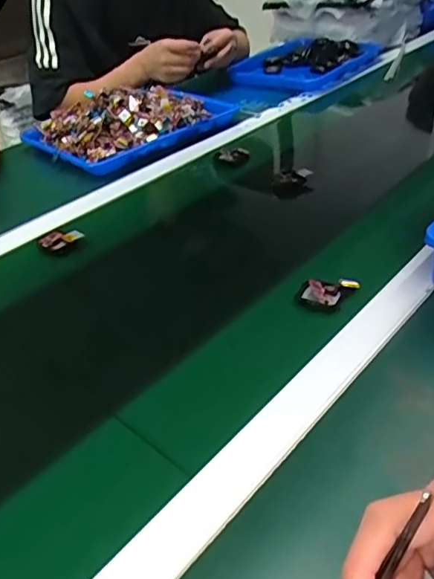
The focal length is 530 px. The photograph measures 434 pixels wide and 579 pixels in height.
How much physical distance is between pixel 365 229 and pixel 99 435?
1.419ft

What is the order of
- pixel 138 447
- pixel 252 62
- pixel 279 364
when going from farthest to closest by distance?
pixel 252 62 > pixel 279 364 > pixel 138 447

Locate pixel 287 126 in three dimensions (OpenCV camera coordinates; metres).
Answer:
(0.290, -0.672, 2.162)

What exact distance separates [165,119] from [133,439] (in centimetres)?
61.9

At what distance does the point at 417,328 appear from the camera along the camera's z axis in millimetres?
486

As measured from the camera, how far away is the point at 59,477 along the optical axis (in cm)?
40.4

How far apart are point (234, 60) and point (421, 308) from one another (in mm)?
794

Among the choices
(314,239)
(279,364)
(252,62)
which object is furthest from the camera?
(252,62)

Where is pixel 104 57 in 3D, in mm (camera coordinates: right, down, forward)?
(-244, -503, 1141)

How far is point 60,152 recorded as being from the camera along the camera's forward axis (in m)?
0.834

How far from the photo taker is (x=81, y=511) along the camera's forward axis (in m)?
0.386

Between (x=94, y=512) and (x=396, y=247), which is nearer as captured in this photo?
(x=94, y=512)

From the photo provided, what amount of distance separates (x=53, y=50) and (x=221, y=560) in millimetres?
1082

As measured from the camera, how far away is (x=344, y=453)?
15.27 inches

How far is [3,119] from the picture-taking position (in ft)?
7.174

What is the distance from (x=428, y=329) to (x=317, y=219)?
32.7cm

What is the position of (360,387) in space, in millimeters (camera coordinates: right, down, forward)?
(119, 81, 435)

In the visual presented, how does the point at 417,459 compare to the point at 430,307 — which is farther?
the point at 430,307

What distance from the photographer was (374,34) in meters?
1.358

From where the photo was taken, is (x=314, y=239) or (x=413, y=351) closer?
(x=413, y=351)

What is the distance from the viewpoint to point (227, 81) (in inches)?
43.94

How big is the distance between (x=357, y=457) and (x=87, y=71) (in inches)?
40.54

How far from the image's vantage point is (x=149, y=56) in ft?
3.363
